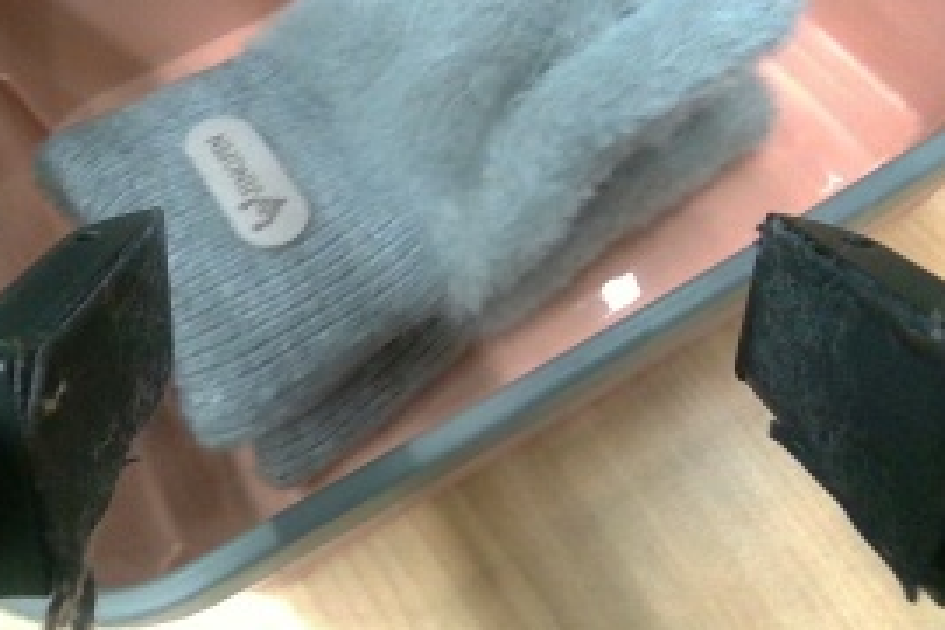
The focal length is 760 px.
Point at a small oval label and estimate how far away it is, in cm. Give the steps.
Location: (250, 183)
Edge pixels: (218, 200), (277, 161)
Apparent size = √((277 - 218)² + (200 - 161)²) = 71 px
Actual size ≈ 1.5 cm
Depth = focal length · actual size / apparent size = 760 · 1.5 / 71 = 16.1 cm
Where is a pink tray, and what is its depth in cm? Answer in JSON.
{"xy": [29, 1], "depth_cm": 23.2}
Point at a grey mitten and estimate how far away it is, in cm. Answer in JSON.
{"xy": [372, 166], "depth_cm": 16.7}
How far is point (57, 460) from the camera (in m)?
0.067
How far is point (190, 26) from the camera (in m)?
0.267
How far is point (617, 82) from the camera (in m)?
0.171
